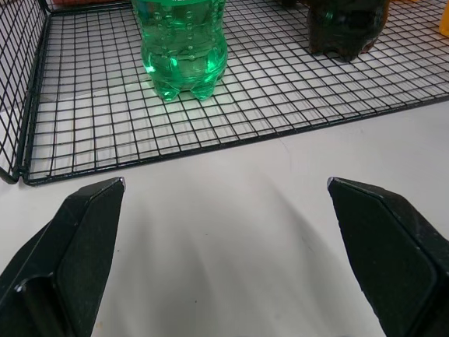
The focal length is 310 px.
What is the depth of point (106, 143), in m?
0.200
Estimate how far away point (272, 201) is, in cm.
16.6
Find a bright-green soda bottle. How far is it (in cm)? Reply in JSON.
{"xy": [179, 16], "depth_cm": 17.9}
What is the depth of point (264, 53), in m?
0.278
